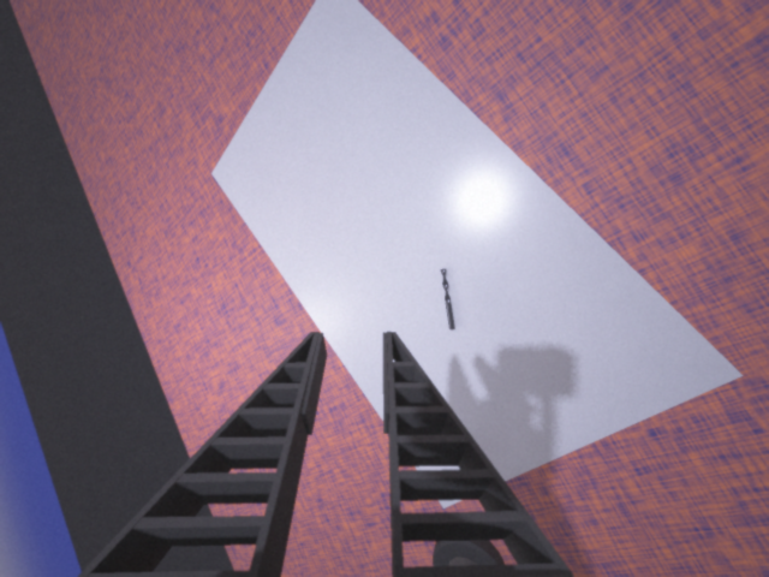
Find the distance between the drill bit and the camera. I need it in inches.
about 13.1 in
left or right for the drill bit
right
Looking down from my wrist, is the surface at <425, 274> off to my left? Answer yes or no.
no
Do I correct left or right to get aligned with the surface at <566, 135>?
right
